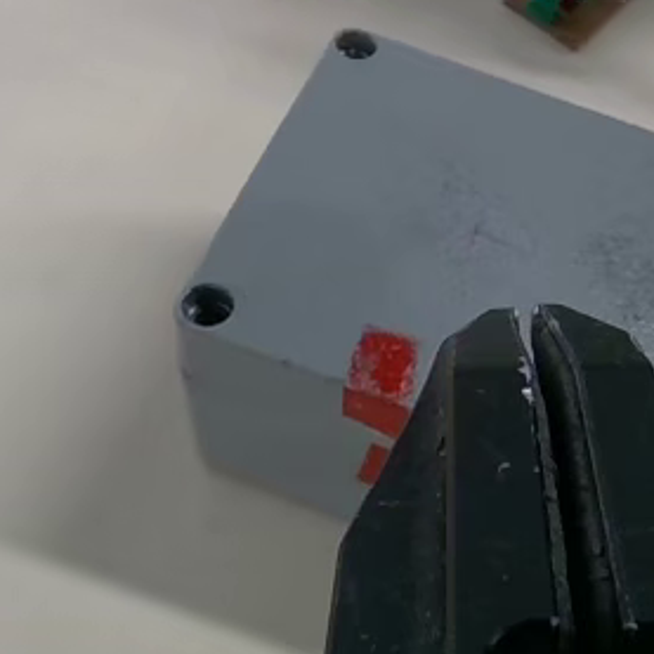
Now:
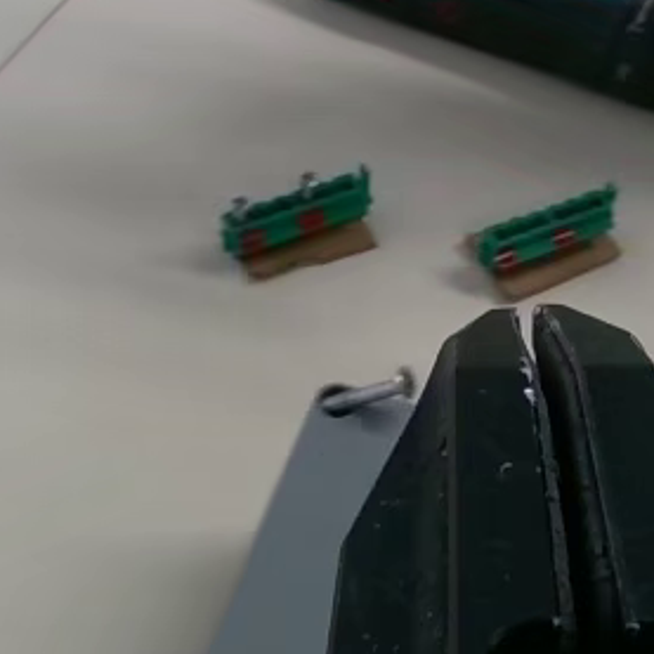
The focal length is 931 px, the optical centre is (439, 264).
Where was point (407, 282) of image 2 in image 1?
[427, 3]
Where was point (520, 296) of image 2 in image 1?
[546, 30]
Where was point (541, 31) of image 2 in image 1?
out of view
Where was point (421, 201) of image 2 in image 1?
out of view
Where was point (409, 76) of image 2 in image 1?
out of view
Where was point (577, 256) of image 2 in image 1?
out of view
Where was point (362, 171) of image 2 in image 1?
out of view
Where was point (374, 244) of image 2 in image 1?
out of view
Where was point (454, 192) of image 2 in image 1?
out of view
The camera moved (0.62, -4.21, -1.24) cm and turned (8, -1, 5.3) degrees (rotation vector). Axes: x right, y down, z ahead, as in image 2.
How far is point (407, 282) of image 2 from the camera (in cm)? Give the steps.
In image 1: (427, 3)
Lens distortion: small
With the camera's turn undone = (427, 3) rotated by (-8, 1, -5.3) degrees = (426, 140)
Shift in y = 140 − 282 = -142 px
Pixels from centre = 140 − 264 = -124 px
Depth = (focal length × move down − pixels from centre × move ahead) / shift = (931 × (-4.21) − (-124) × (-1.24)) / (-142) = (-3919.51 − 153.76) / (-142) = -4073.27 / (-142) = 28.7 cm
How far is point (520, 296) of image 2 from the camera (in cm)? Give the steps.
In image 1: (546, 30)
Lens distortion: small
With the camera's turn undone = (546, 30) rotated by (-8, 1, -5.3) degrees = (544, 155)
Shift in y = 155 − 296 = -141 px
Pixels from centre = 155 − 264 = -109 px
Depth = (focal length × move down − pixels from centre × move ahead) / shift = (931 × (-4.21) − (-109) × (-1.24)) / (-141) = (-3919.51 − 135.16) / (-141) = -4054.67 / (-141) = 28.8 cm
